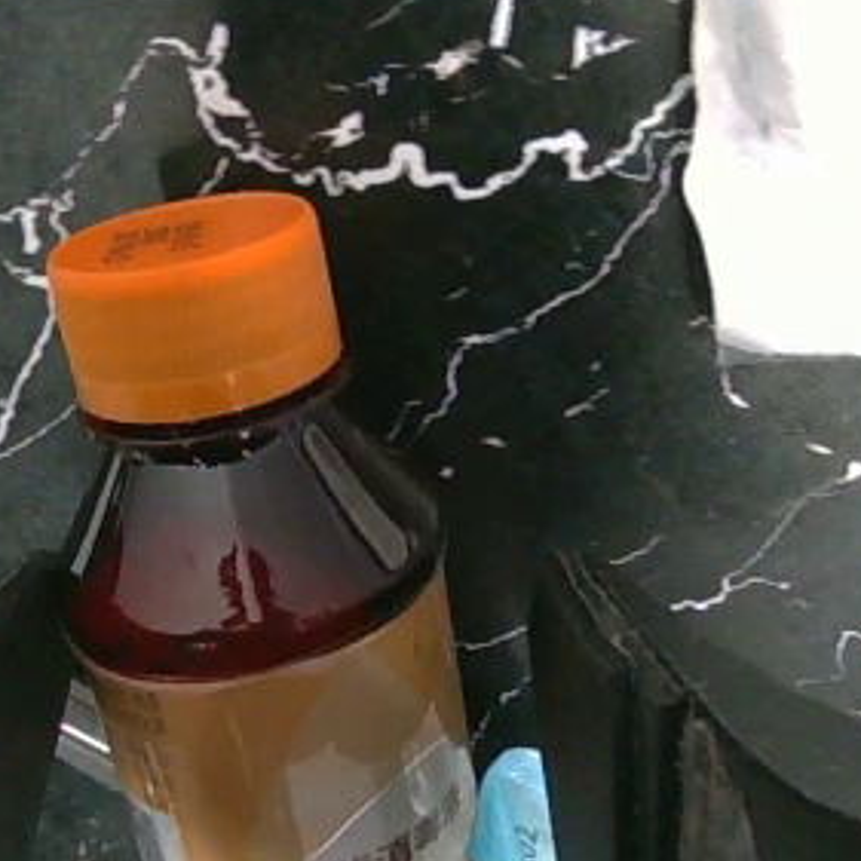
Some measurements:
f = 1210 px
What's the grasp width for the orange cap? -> 2.7 centimetres.
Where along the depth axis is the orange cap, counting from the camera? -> 11.5 centimetres.
